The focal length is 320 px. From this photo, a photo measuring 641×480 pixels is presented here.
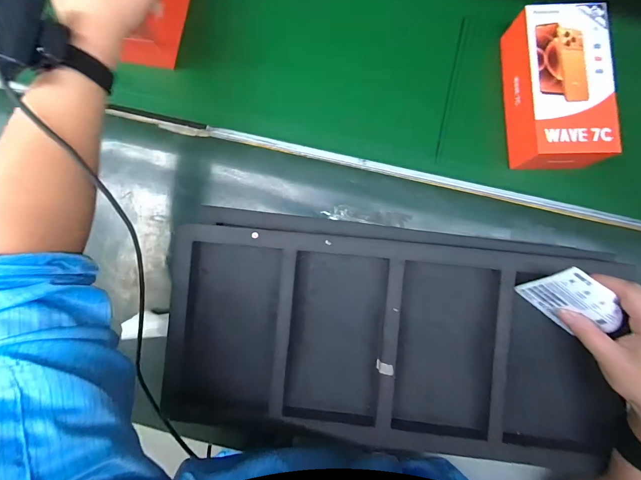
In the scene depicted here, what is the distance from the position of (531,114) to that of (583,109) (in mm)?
56

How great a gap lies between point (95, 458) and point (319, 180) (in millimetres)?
331

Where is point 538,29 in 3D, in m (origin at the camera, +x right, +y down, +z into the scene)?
(0.257, -0.248, 0.371)

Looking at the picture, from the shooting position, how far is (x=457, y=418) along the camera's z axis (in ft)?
1.158

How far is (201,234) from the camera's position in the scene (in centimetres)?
35.2

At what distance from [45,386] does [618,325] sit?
468mm

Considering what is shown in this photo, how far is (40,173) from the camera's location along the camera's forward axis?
9.92 inches

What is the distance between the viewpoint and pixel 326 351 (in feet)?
1.216

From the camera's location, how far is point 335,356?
370 mm

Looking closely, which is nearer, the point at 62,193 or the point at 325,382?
the point at 62,193

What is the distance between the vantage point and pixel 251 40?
1.811ft

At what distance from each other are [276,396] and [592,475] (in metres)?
0.335

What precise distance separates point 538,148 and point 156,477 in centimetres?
47.5

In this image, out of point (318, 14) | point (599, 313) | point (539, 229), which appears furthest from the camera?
point (318, 14)

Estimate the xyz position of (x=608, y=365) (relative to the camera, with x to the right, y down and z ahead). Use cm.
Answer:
(26.8, 11.7, 29.8)

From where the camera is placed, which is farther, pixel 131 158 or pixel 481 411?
pixel 131 158

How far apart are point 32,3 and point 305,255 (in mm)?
310

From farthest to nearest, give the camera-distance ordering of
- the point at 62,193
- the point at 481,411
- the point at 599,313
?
the point at 481,411
the point at 599,313
the point at 62,193

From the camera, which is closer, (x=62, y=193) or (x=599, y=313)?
(x=62, y=193)

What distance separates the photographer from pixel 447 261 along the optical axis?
1.132ft

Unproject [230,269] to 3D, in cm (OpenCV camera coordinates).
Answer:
(-10.8, 3.5, 38.0)

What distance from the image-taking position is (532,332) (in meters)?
0.354

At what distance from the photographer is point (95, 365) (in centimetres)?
24.0
